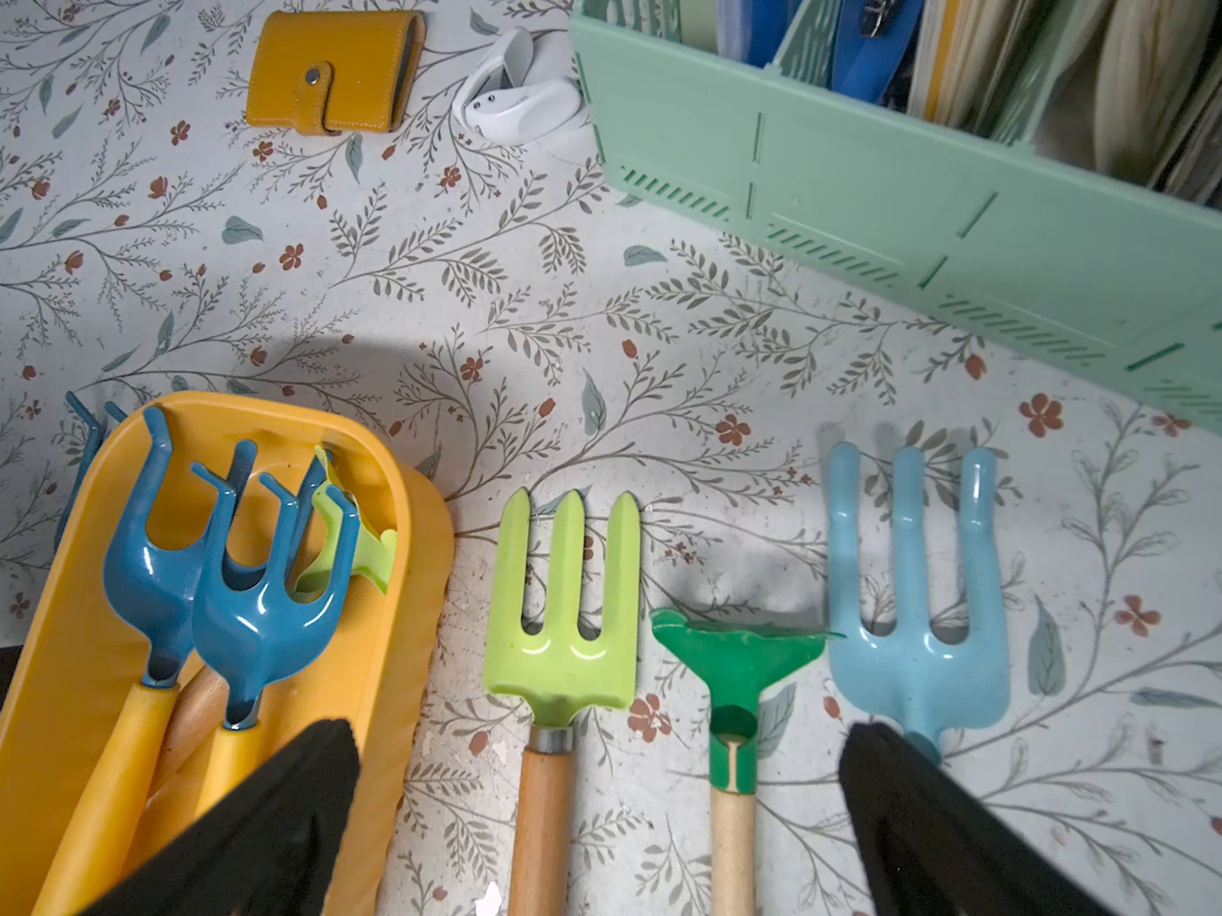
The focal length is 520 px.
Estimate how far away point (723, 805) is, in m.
0.203
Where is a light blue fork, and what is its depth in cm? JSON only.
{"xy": [912, 679], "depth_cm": 21.1}
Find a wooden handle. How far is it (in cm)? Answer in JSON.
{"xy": [547, 779], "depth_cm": 21.5}
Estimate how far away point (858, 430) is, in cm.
23.9
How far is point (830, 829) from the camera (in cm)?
21.1
